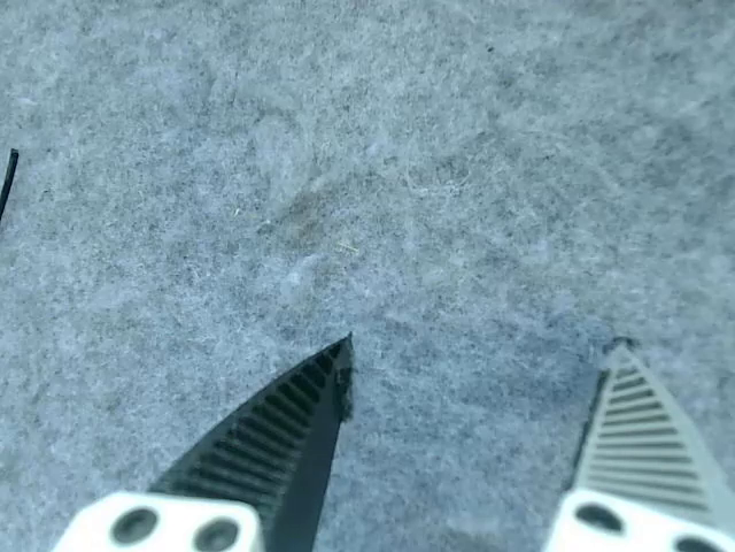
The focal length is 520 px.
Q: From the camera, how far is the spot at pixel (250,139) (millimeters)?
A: 156 millimetres
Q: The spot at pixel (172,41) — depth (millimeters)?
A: 168 millimetres
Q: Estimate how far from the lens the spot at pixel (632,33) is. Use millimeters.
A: 123 millimetres
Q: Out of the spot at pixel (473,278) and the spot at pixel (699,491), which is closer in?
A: the spot at pixel (699,491)
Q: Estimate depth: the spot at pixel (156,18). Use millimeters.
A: 171 millimetres
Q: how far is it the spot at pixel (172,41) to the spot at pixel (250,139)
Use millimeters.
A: 46 millimetres
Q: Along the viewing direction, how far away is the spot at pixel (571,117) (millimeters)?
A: 127 millimetres
